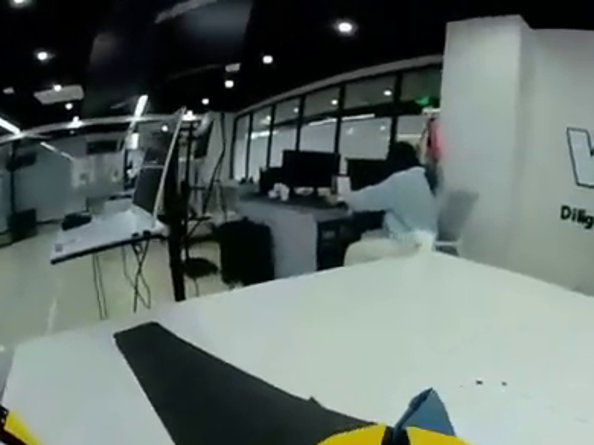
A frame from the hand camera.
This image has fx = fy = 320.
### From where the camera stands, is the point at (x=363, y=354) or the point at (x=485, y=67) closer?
The point at (x=363, y=354)

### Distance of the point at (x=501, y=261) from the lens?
2.12 meters

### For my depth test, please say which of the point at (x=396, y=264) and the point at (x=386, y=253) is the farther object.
The point at (x=386, y=253)

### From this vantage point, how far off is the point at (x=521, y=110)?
1.95 meters

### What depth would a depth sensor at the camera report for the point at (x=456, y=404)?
0.28 meters

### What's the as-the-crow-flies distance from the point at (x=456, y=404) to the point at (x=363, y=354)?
0.15 meters

